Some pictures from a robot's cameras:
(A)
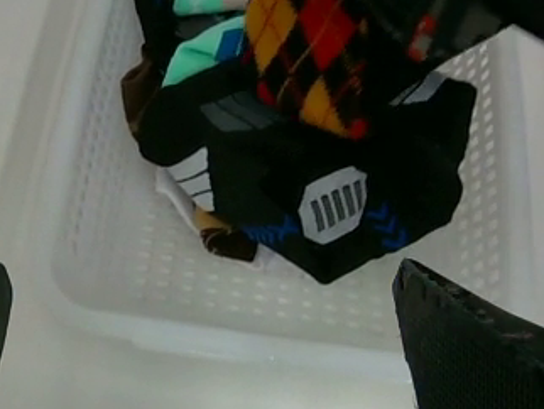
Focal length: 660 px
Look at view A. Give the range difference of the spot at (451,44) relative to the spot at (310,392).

Approx. -14.1 centimeters

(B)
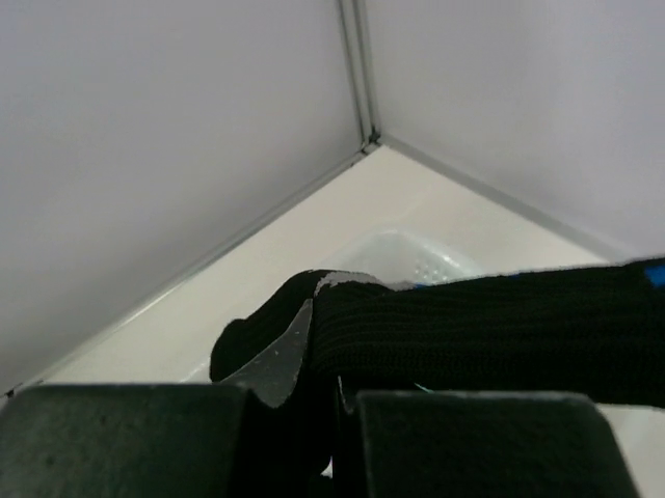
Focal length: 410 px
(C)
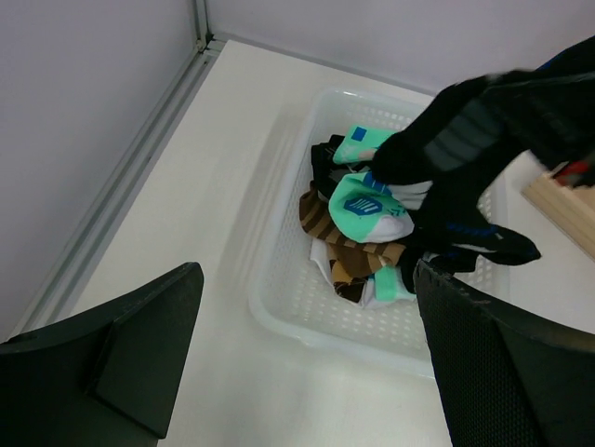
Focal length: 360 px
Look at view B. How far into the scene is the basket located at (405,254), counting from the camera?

Approx. 39.6 centimeters

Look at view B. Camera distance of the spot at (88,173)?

Approx. 47.7 centimeters

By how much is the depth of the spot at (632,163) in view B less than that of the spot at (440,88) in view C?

29.5 centimeters

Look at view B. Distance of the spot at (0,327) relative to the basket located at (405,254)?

Approx. 51.7 centimeters

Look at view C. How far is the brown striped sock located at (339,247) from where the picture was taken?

Approx. 45.4 centimeters

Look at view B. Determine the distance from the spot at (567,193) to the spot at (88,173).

Approx. 56.8 centimeters

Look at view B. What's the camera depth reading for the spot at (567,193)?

Approx. 47.9 centimeters

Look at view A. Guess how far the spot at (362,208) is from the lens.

Approx. 37.2 centimeters

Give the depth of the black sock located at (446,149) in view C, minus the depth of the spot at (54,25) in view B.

-8.2 centimeters

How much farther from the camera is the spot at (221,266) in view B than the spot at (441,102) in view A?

10.6 centimeters

